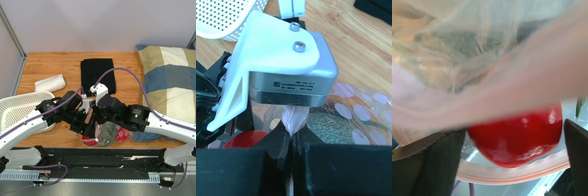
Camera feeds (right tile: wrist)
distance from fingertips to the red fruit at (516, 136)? roughly 29 millimetres
